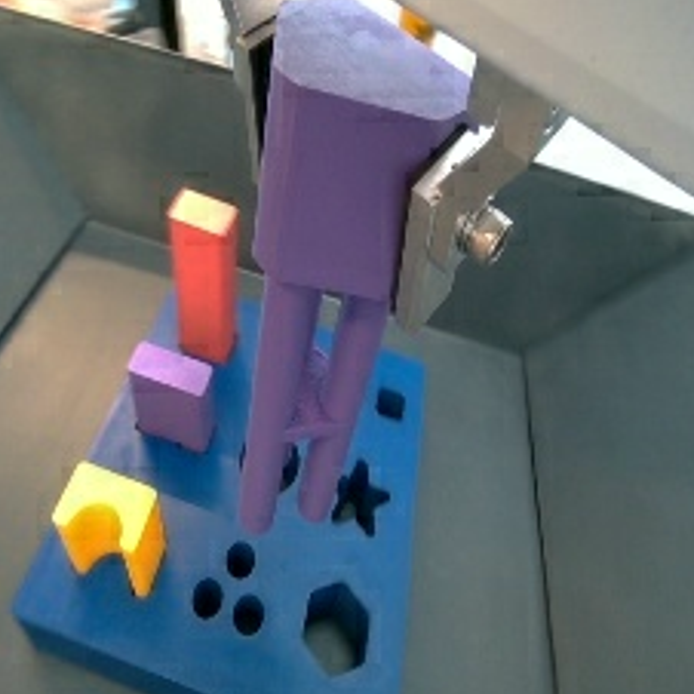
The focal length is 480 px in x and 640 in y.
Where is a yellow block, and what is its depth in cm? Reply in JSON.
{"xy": [99, 511], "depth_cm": 26.9}
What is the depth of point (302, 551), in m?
0.317
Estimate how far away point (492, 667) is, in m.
0.341
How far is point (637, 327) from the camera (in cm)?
43.0
